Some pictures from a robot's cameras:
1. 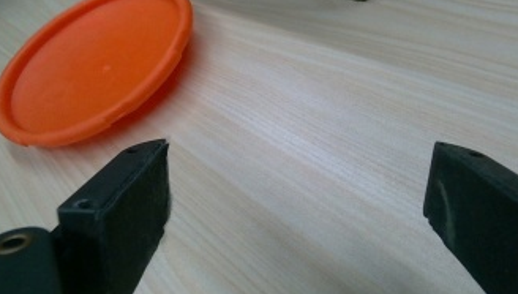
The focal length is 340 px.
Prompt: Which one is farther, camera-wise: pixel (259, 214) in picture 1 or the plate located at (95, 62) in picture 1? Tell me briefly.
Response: It would be the plate located at (95, 62) in picture 1.

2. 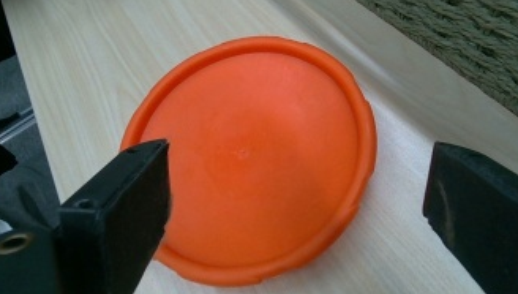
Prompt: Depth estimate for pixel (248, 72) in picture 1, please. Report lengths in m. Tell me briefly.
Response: It's roughly 0.208 meters from the lens.

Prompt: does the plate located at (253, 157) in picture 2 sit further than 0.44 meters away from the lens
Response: no

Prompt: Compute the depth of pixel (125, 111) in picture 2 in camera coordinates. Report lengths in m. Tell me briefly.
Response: Somewhere near 0.255 meters.

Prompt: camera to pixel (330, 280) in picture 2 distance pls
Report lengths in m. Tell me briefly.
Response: It's roughly 0.170 meters from the lens.

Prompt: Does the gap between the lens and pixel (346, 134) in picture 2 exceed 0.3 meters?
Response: no

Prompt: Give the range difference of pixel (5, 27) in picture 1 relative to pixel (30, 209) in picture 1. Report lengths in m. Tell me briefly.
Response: I'd say 0.151 meters.

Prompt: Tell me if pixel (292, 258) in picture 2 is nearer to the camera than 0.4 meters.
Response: yes

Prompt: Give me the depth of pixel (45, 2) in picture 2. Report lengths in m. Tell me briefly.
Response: I'd say 0.353 meters.

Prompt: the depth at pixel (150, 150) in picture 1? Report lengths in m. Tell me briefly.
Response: Maybe 0.088 meters.

